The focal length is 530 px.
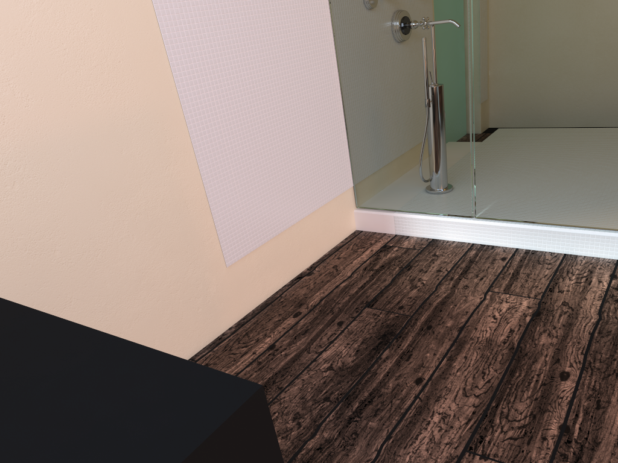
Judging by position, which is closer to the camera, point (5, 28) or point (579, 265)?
point (5, 28)

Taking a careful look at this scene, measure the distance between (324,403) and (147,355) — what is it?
1138 millimetres

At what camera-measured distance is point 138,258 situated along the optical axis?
183 centimetres

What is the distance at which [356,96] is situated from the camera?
106 inches

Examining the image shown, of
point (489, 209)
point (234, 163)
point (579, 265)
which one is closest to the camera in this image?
point (234, 163)

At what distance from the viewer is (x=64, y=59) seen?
153 centimetres

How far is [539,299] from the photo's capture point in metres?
2.15

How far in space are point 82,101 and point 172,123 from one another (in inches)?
13.7

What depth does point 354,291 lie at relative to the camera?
2.42 metres

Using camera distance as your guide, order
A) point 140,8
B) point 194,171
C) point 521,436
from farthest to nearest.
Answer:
point 194,171
point 140,8
point 521,436

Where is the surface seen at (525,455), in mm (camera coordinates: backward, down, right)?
(-1476, 560, 597)

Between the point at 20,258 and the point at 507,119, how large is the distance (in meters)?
1.98

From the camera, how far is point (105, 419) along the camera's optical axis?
2.06 feet

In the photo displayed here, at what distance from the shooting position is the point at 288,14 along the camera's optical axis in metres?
2.33

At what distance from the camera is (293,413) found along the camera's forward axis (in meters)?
1.76

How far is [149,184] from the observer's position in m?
1.83

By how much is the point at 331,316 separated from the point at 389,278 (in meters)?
0.39

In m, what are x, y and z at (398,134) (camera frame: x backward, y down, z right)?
(-2.67, -0.59, 0.44)

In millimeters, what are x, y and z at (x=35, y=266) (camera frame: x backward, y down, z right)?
(-1539, 38, -788)

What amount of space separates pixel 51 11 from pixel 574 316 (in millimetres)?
2013

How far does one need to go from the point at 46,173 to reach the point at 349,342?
3.94 feet

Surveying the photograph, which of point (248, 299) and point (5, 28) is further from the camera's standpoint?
point (248, 299)

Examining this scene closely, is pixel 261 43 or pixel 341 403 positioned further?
pixel 261 43
